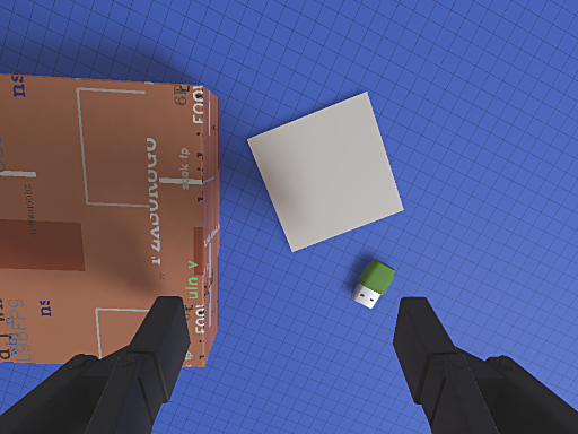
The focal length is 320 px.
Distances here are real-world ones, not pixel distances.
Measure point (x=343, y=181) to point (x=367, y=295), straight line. around 72 mm
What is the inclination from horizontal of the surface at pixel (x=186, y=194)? around 0 deg
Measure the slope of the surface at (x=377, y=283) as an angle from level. around 1 deg
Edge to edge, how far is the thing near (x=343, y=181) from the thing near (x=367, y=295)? around 22 mm
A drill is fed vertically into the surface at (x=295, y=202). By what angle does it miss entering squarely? around 0 deg
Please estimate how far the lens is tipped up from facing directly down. around 12 deg
